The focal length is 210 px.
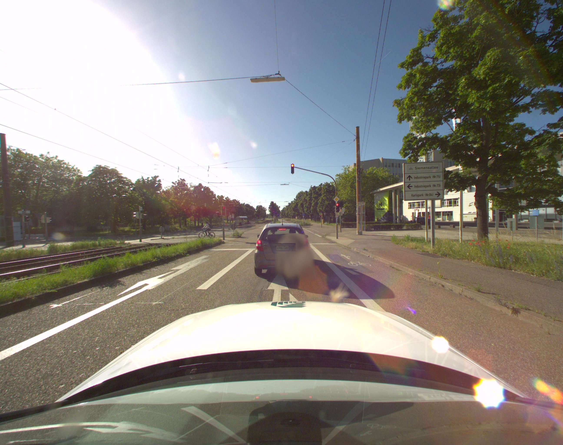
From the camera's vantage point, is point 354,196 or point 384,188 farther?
point 354,196

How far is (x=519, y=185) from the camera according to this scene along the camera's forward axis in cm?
1125

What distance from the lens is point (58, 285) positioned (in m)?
4.78

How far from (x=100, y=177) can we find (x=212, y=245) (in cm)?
4158

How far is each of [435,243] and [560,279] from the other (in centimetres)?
1045

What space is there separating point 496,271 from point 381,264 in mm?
2962

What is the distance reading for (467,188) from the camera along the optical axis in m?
11.5

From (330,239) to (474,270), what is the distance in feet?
41.6

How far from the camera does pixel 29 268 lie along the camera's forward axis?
7.91 meters

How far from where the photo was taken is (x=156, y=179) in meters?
44.8

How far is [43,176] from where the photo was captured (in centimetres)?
4105

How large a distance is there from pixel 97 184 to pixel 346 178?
5373 cm

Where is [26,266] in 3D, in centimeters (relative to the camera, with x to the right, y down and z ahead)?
(-1038, 181, 845)

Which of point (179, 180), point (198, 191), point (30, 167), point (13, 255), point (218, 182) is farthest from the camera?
point (198, 191)

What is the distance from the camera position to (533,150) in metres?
8.41

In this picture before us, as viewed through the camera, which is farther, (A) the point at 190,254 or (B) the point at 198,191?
(B) the point at 198,191

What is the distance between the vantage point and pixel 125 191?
135 ft

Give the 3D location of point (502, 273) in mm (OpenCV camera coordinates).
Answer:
(5856, 1379, 5673)

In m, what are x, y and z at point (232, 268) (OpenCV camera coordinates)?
(-1.79, 1.58, 7.17)

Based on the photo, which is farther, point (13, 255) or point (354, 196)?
point (354, 196)

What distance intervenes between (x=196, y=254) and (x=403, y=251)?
1007 centimetres

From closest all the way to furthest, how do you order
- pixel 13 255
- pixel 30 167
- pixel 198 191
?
pixel 13 255 → pixel 30 167 → pixel 198 191

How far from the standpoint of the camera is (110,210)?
1434 inches
